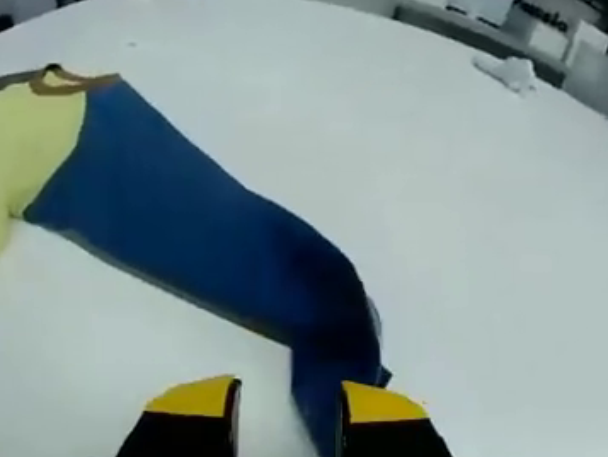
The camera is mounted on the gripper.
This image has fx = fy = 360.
Between the blue sleeve @ (208, 234) and pixel (431, 217), the one more in the foreground is the blue sleeve @ (208, 234).
Between pixel (198, 196) and pixel (443, 323), the one more in the foreground is pixel (443, 323).
Between pixel (566, 63) and pixel (74, 23), the one more in the foreground is pixel (74, 23).
Between pixel (423, 113) and pixel (208, 297), the one more in the foreground is pixel (208, 297).
